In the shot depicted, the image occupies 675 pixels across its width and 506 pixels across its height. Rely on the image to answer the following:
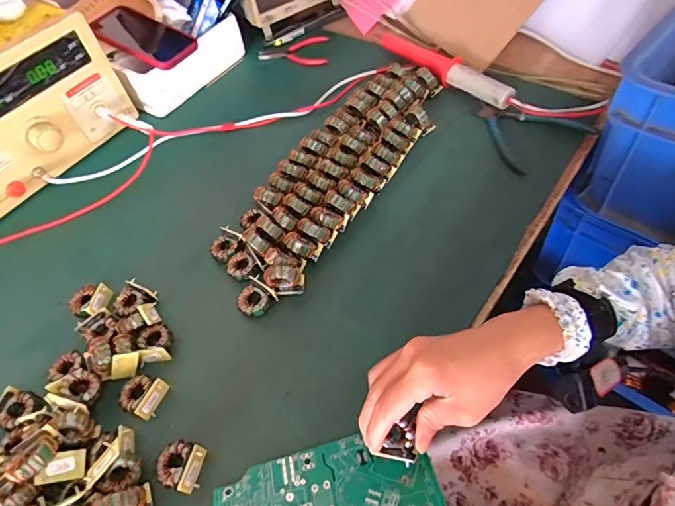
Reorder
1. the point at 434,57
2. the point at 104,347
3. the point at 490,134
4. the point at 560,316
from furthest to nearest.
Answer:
the point at 434,57
the point at 490,134
the point at 104,347
the point at 560,316

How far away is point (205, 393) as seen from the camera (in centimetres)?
41.7

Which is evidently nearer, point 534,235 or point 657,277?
point 657,277

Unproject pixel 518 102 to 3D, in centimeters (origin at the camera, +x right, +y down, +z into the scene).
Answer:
(24.1, -20.0, 57.6)

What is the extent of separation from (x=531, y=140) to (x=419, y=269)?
0.248m

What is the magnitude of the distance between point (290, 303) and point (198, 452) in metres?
0.164

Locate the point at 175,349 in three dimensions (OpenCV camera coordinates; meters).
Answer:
(-0.166, 0.099, 0.444)

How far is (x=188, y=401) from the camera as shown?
414 mm

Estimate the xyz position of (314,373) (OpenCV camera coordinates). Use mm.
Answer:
(-22, 118, 424)

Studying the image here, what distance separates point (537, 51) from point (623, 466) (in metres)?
0.570

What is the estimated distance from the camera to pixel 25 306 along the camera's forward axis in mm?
523

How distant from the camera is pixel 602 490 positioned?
1.317 ft

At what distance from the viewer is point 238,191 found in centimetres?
56.3

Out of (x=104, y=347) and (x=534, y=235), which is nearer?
(x=104, y=347)

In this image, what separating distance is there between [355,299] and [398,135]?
234 millimetres

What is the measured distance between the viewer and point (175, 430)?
0.396 meters

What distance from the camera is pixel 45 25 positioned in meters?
0.537

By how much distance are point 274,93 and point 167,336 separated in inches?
17.64

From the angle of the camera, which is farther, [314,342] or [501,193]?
[501,193]

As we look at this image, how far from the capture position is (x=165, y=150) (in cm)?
60.9

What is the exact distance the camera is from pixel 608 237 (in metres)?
0.576

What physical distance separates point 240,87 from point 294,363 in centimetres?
51.2

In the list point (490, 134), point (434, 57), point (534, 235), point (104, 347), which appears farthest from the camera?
point (434, 57)
